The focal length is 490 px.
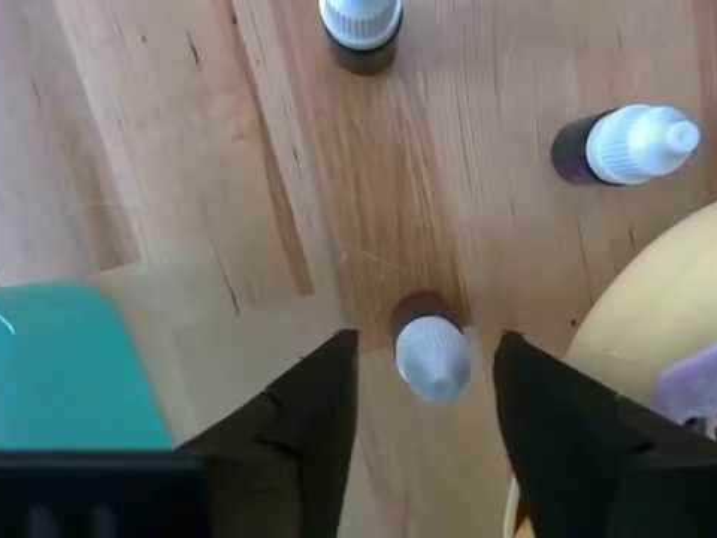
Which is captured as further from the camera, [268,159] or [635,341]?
[268,159]

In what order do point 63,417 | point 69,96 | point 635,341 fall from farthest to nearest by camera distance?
1. point 69,96
2. point 63,417
3. point 635,341

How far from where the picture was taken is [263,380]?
0.495 ft

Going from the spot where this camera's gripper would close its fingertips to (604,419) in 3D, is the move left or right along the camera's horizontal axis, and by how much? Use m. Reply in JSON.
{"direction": "right", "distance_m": 0.017}

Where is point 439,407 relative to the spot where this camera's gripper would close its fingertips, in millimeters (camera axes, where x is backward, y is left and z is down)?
(-42, -8, 23)

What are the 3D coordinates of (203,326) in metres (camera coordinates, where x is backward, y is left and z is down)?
(-0.149, 0.046, 0.017)

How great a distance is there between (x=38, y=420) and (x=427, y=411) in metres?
0.101

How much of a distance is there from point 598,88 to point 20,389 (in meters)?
0.162

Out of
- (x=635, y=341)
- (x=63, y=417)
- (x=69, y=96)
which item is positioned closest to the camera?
(x=635, y=341)

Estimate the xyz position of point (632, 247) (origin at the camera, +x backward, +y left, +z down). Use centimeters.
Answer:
(-13.9, -8.2, -0.7)

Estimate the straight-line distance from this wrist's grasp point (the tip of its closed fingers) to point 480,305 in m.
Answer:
0.042

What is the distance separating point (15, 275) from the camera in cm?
14.8

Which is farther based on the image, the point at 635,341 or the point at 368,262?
the point at 368,262

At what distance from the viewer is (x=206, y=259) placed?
0.476 ft

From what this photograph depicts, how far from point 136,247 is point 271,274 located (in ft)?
0.130

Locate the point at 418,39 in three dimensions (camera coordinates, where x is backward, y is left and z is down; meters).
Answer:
(-0.132, -0.017, -0.063)

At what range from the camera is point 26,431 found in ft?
0.343

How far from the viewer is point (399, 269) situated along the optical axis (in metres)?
0.143

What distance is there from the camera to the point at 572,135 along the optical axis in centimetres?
12.3

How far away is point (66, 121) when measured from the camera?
0.140m

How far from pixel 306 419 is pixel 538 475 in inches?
1.71

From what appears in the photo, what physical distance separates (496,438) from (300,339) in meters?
0.070

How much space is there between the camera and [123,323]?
0.150m

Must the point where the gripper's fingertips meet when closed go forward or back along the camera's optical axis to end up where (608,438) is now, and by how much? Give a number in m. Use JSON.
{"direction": "back", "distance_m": 0.048}

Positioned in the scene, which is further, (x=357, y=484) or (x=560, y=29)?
(x=357, y=484)

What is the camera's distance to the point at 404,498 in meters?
0.156

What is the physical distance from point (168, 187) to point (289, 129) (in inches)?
1.52
